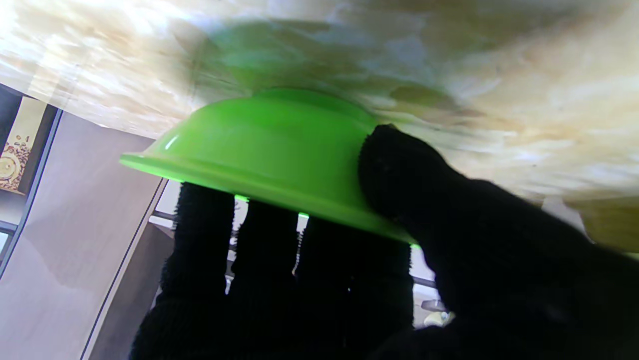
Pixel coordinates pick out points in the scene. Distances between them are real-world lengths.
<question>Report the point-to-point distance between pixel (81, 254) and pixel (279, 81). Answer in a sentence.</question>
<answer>The actual distance between pixel (81, 254) and pixel (279, 81) is close to 44.6 centimeters.</answer>
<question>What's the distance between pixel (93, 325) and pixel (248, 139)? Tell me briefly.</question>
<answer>The distance from pixel (93, 325) to pixel (248, 139) is 43.5 centimeters.</answer>
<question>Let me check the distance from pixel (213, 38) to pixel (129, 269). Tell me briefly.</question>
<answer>The Euclidean distance from pixel (213, 38) to pixel (129, 269) measures 38.8 centimeters.</answer>
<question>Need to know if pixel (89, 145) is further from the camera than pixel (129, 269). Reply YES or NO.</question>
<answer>YES</answer>
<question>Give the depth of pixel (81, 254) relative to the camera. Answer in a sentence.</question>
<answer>Seen from the camera, pixel (81, 254) lies at a depth of 39.7 centimeters.</answer>
